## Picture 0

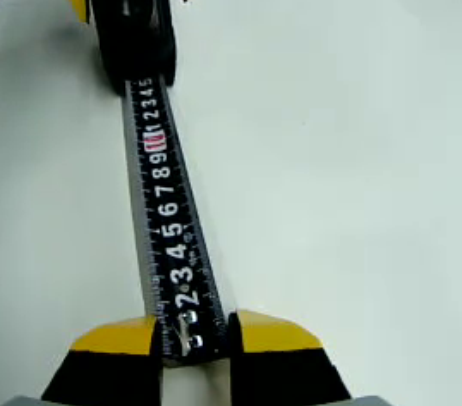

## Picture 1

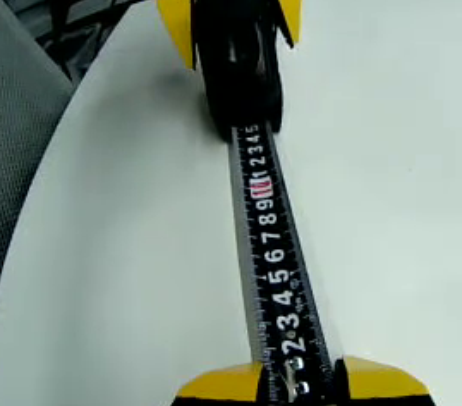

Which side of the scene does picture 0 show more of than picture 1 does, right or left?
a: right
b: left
a
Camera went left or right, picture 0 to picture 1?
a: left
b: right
a
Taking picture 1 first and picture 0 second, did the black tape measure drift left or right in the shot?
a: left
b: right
a
